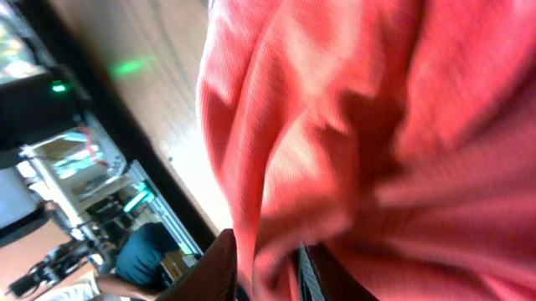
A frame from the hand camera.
Input: Is the gripper pointing at the red cloth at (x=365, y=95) tightly enough, meaning within 3 centimeters? True or false?
Output: False
Input: Please report the distance between the lens and the red cloth. I need it in cm.
Output: 9
